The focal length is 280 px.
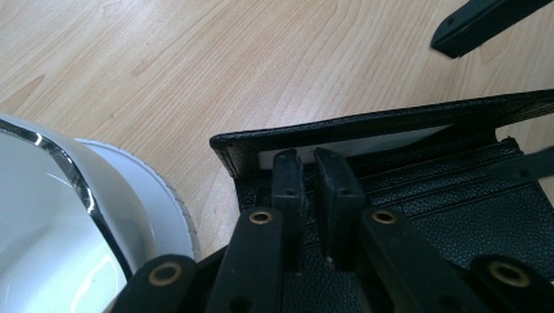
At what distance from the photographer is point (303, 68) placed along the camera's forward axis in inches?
8.39

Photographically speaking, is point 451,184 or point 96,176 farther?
point 451,184

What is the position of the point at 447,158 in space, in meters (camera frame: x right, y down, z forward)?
(0.109, 0.002, 0.179)

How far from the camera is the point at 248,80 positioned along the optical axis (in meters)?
0.207

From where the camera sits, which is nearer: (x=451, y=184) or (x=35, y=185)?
(x=35, y=185)

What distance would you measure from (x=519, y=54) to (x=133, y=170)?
305 mm

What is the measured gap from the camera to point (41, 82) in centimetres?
19.7

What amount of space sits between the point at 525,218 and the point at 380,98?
11.5 centimetres

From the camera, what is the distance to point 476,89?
0.215 metres

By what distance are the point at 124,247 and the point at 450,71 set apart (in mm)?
246

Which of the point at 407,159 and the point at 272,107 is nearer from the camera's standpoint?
the point at 407,159

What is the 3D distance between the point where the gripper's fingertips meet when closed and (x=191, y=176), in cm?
9.3

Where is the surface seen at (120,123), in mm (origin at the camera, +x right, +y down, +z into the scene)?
(-104, -22, 190)

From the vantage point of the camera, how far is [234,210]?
0.174m

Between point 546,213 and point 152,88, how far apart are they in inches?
10.51

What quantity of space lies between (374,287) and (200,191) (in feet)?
0.434

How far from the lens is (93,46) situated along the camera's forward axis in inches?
8.27

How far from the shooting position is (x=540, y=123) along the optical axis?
207 mm

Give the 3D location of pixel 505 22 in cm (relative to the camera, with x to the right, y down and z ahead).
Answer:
(9.6, -5.6, 11.8)

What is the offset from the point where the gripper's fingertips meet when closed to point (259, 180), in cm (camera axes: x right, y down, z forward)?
(-2.1, 0.8, 6.1)

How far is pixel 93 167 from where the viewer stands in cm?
9.6

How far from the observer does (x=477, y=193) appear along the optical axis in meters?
0.172

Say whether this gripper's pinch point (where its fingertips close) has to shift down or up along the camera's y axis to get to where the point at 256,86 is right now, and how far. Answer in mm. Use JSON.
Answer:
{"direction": "up", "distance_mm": 57}

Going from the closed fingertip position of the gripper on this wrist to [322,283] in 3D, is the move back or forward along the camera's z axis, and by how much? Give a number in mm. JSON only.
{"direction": "forward", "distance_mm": 35}

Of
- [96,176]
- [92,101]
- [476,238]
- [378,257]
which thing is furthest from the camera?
[92,101]

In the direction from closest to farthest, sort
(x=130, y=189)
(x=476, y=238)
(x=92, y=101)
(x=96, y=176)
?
(x=96, y=176) → (x=130, y=189) → (x=476, y=238) → (x=92, y=101)
